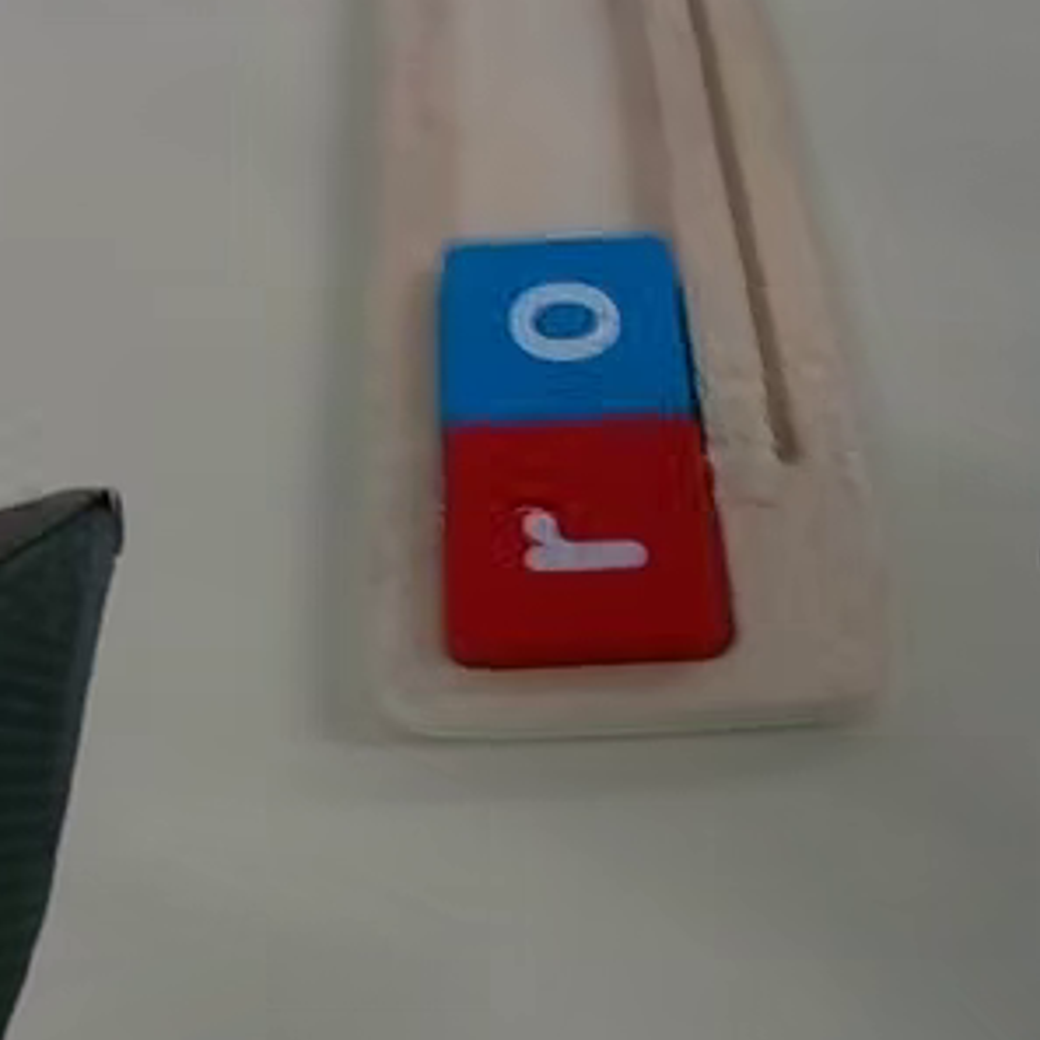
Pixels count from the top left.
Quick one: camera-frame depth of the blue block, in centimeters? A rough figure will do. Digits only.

18

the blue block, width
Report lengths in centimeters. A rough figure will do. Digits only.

3

